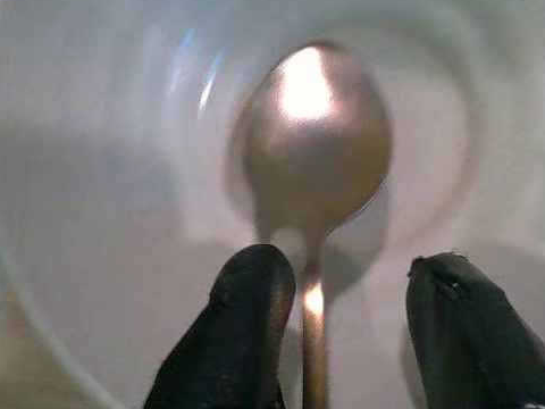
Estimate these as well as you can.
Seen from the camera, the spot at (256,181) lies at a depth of 13 centimetres.
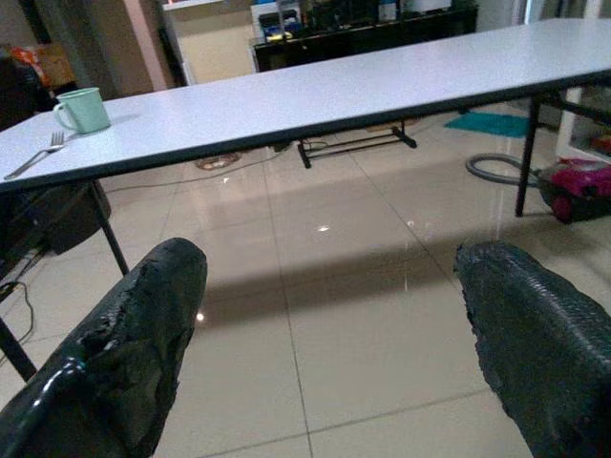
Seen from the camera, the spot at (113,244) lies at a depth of 125 centimetres.
